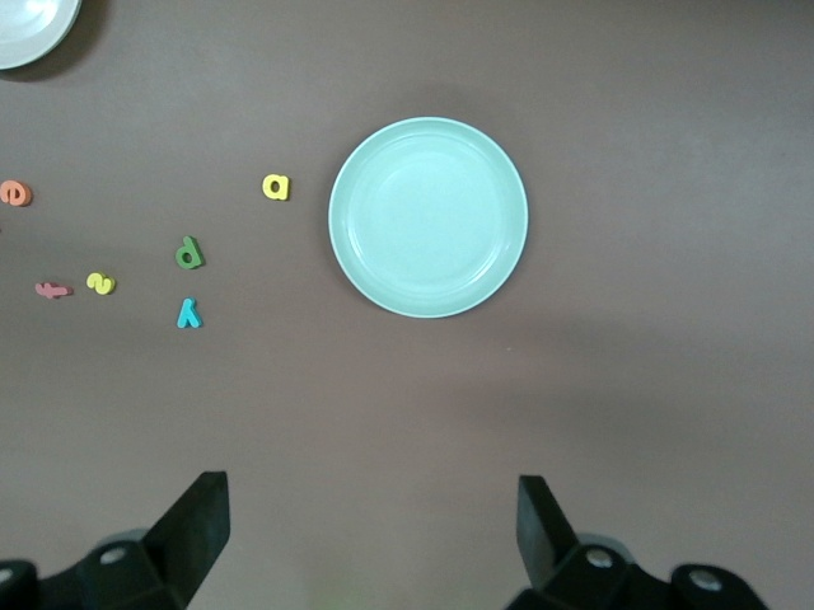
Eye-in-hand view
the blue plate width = 199mm.
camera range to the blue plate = 505mm.
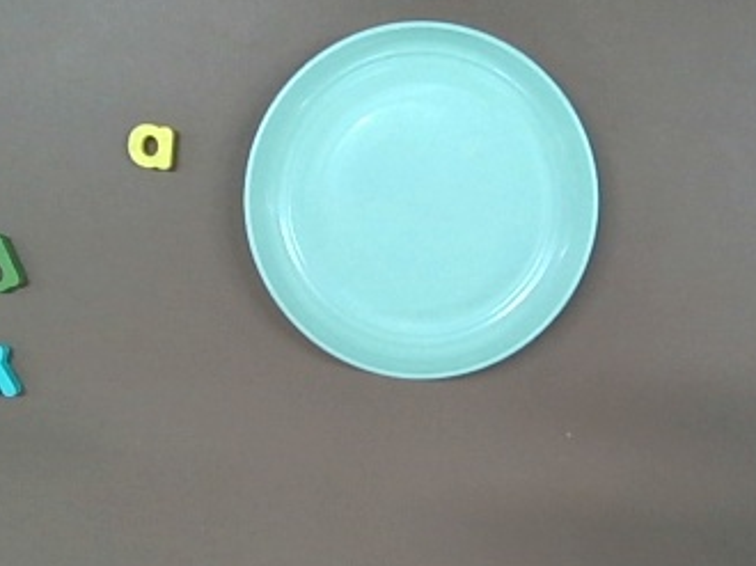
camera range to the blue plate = 510mm.
